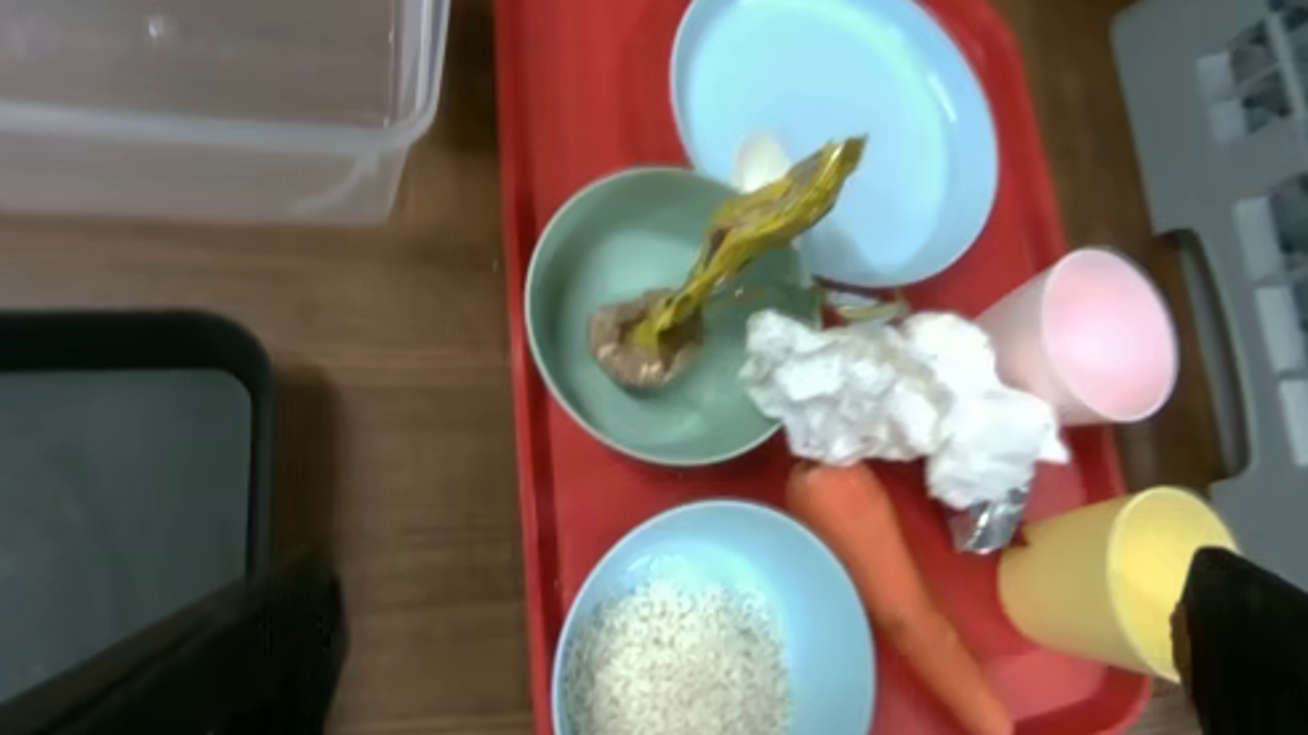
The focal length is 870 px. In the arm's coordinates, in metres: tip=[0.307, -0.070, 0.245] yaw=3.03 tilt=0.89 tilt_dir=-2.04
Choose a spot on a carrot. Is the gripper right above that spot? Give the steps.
Carrot: pixel (835, 493)
Spot straight below the gripper: (486, 598)
Offset right in the image ≈ 0.126 m
Offset up in the image ≈ 0.041 m
Image right, in the arm's axes = (cos(yaw), sin(yaw)) = (cos(3.03), sin(3.03)) = (-0.994, 0.111)
Image up, in the arm's axes = (-sin(yaw), cos(yaw)) = (-0.111, -0.994)
Move = offset right × image right + offset up × image up = 0.126 × (-0.994, 0.111) + 0.041 × (-0.111, -0.994) = (-0.130, -0.027) m
Target = tip + move = (0.307, -0.070) + (-0.130, -0.027) = (0.177, -0.097) m
Length of the move = √((-0.130)² + (-0.027)²) = 0.133 m
Lined up (within 0.02 m)? 0.133 ≥ 0.02, so no
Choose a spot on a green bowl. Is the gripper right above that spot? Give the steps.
Green bowl: pixel (622, 238)
Spot straight below the gripper: (486, 598)
Offset right in the image ≈ 0.038 m
Offset up in the image ≈ 0.146 m
Image right, in the arm's axes = (cos(yaw), sin(yaw)) = (cos(3.03), sin(3.03)) = (-0.994, 0.111)
Image up, in the arm's axes = (-sin(yaw), cos(yaw)) = (-0.111, -0.994)
Move = offset right × image right + offset up × image up = 0.038 × (-0.994, 0.111) + 0.146 × (-0.111, -0.994) = (-0.054, -0.141) m
Target = tip + move = (0.307, -0.070) + (-0.054, -0.141) = (0.253, -0.211) m
Length of the move = √((-0.054)² + (-0.141)²) = 0.151 m
Lined up (within 0.02 m)? 0.151 ≥ 0.02, so no
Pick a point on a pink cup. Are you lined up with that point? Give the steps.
Pink cup: pixel (1082, 331)
Spot straight below the gripper: (486, 598)
Offset right in the image ≈ 0.224 m
Offset up in the image ≈ 0.110 m
Image right, in the arm's axes = (cos(yaw), sin(yaw)) = (cos(3.03), sin(3.03)) = (-0.994, 0.111)
Image up, in the arm's axes = (-sin(yaw), cos(yaw)) = (-0.111, -0.994)
Move = offset right × image right + offset up × image up = 0.224 × (-0.994, 0.111) + 0.110 × (-0.111, -0.994) = (-0.235, -0.084) m
Target = tip + move = (0.307, -0.070) + (-0.235, -0.084) = (0.072, -0.154) m
Length of the move = √((-0.235)² + (-0.084)²) = 0.250 m
Lined up (within 0.02 m)? 0.250 ≥ 0.02, so no
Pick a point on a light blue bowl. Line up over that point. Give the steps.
Light blue bowl: pixel (816, 59)
Spot straight below the gripper: (486, 598)
Offset right in the image ≈ 0.138 m
Offset up in the image ≈ 0.271 m
Image right, in the arm's axes = (cos(yaw), sin(yaw)) = (cos(3.03), sin(3.03)) = (-0.994, 0.111)
Image up, in the arm's axes = (-sin(yaw), cos(yaw)) = (-0.111, -0.994)
Move = offset right × image right + offset up × image up = 0.138 × (-0.994, 0.111) + 0.271 × (-0.111, -0.994) = (-0.167, -0.254) m
Target = tip + move = (0.307, -0.070) + (-0.167, -0.254) = (0.140, -0.324) m
Length of the move = √((-0.167)² + (-0.254)²) = 0.304 m
Lined up already (within 0.02 m)? 0.304 ≥ 0.02, so no
